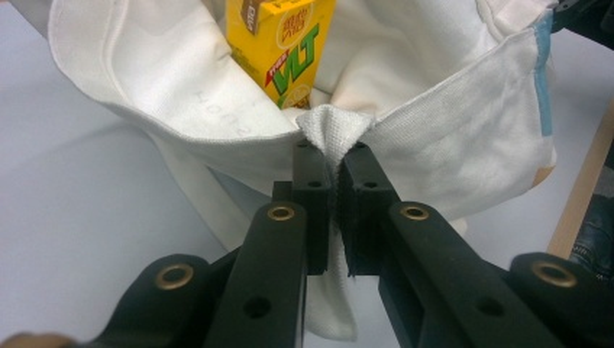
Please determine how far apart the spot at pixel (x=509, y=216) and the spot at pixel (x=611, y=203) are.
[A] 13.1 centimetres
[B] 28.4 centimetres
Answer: A
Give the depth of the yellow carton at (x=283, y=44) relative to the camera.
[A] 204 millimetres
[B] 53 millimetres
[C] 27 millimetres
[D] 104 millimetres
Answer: A
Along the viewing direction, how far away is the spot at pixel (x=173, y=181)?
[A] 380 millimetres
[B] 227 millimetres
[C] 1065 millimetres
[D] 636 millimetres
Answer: B
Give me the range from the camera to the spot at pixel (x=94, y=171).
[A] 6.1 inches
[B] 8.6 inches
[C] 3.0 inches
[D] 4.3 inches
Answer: B
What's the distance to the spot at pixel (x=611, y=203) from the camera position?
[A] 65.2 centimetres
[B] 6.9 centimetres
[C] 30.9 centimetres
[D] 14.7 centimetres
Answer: C
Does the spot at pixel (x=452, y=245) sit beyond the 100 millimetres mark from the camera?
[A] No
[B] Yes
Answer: A
